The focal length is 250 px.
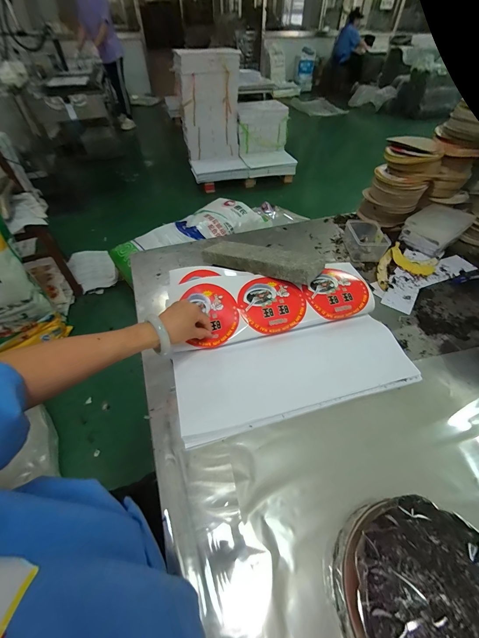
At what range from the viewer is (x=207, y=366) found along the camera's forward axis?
49.5 cm

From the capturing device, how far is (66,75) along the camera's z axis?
1512mm

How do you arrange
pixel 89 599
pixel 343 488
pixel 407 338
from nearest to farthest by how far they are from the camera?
1. pixel 89 599
2. pixel 343 488
3. pixel 407 338

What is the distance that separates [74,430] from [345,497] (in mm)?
1060

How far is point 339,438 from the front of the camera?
1.351ft

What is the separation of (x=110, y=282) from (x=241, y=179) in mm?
1484

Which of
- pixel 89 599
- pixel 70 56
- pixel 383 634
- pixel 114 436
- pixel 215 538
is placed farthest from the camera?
pixel 70 56

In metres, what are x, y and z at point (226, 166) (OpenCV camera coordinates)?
(-0.110, -1.257, 2.102)

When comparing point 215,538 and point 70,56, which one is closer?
point 215,538

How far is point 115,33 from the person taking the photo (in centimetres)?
164.2

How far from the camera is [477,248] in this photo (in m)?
0.792

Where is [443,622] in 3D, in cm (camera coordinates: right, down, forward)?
(19.3, 28.7, 24.1)

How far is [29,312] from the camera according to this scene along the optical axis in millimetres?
1084

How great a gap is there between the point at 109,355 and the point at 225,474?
249mm

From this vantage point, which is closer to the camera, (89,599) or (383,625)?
(89,599)

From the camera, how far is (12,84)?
1.175 m

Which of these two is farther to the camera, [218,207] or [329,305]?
[218,207]

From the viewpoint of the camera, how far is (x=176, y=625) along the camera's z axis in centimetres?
20.7

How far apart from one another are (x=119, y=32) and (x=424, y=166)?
2184 millimetres

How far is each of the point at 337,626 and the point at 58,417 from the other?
113.5cm

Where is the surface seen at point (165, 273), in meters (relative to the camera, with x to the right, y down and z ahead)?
(-0.197, -0.121, 0.678)

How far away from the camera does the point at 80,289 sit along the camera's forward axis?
1.475 metres

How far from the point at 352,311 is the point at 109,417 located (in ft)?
3.399
